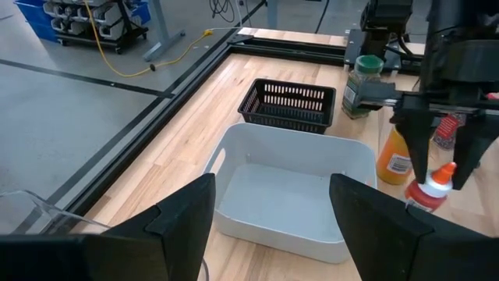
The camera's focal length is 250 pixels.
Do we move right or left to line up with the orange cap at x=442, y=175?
Right.

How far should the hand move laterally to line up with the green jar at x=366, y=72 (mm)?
Right by 182 mm.

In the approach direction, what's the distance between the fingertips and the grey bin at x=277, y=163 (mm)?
Around 261 mm.

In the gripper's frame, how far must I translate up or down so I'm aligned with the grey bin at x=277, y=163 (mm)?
Down by 108 mm.

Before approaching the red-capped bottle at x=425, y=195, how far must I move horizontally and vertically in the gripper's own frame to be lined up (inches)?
Right by 7 in, down by 3 in.

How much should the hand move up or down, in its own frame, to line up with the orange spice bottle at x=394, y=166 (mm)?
Down by 96 mm.

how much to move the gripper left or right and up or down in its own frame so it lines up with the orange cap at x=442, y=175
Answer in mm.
Right by 182 mm, down by 61 mm.

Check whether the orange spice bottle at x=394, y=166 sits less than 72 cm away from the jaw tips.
Yep.

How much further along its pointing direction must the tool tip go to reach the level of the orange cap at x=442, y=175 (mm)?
Around 129 mm.

